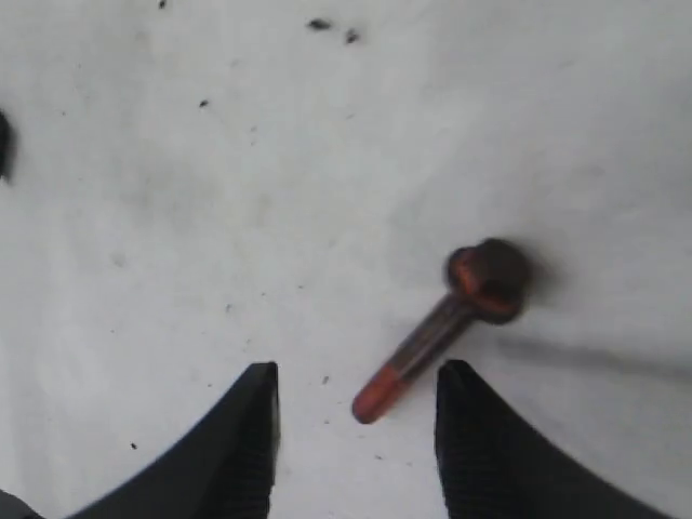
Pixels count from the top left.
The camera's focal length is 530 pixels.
Camera distance of the point at column 469, row 477? -> 78 millimetres
Does the point at column 135, row 89 lie farther from the camera than the point at column 26, row 145? -> no
Distance of the point at column 526, row 320 from the lens? -> 134 millimetres
From where this photo was taken, how far away is the point at column 623, row 125? -> 108 millimetres
Is it the point at column 497, row 451 or the point at column 518, row 198 that's closer to the camera? -> the point at column 497, row 451
Please give distance of the point at column 526, row 320 from the point at column 518, row 198. -> 32 millimetres
